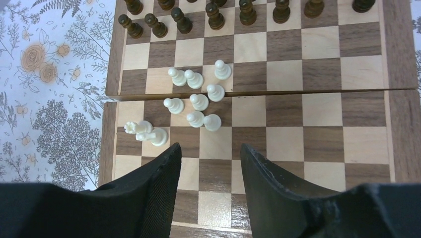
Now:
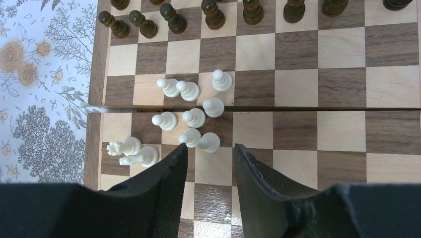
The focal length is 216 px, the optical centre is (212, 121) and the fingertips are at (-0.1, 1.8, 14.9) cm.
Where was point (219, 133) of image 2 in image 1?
[220, 114]
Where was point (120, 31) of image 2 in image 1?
[135, 32]
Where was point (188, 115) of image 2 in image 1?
[194, 98]
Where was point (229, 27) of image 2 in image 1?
[228, 27]
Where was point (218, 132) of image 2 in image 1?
[219, 114]
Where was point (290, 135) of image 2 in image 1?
[280, 114]
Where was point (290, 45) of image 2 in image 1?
[278, 41]
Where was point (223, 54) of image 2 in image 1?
[223, 49]
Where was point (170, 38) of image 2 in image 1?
[178, 37]
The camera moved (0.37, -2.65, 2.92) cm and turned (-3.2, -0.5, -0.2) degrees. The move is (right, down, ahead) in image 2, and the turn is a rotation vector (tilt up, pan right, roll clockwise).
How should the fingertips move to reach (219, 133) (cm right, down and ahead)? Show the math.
In image 1: (220, 114)
Lens distortion: small
Corrected for the turn = (220, 114) rotated by (3.2, 0.5, 0.2) degrees = (222, 102)
Parallax in y = 102 - 133 = -31 px
Pixels from centre = 102 - 121 = -19 px
Depth = (focal length * move down - pixels from centre * move ahead) / parallax = (216 * (-2.65) - (-19) * 2.92) / (-31) = (-572.4 - (-55.48)) / (-31) = -516.92 / (-31) = 16.7 cm
Right of the camera = (x - centre x) * depth / focal length = (219 - 212) * 16.7 / 216 = 0.5 cm
Down from the camera = (y - centre y) * depth / focal length = (133 - 121) * 16.7 / 216 = 0.9 cm
Offset = (right, down, depth) - fingertips = (0.5, 0.9, 16.7) - (-0.1, 1.8, 14.9) = (0.6, -0.9, 1.8) cm
Between the fingers? no
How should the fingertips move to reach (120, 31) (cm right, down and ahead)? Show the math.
In image 1: (135, 32)
Lens distortion: small
Corrected for the turn = (135, 32) rotated by (3.2, 0.5, 0.2) degrees = (136, 18)
Parallax in x = 136 - 120 = 16 px
Pixels from centre = 136 - 212 = -76 px
Depth = (focal length * move right - pixels from centre * move ahead) / parallax = (216 * 0.37 - (-76) * 2.92) / 16 = (79.92 - (-221.92)) / 16 = 301.84 / 16 = 18.9 cm
Right of the camera = (x - centre x) * depth / focal length = (120 - 212) * 18.9 / 216 = -8.0 cm
Down from the camera = (y - centre y) * depth / focal length = (31 - 121) * 18.9 / 216 = -7.9 cm
Offset = (right, down, depth) - fingertips = (-8.0, -7.9, 18.9) - (-0.1, 1.8, 14.9) = (-7.9, -9.7, 4.0) cm
Between the fingers? no
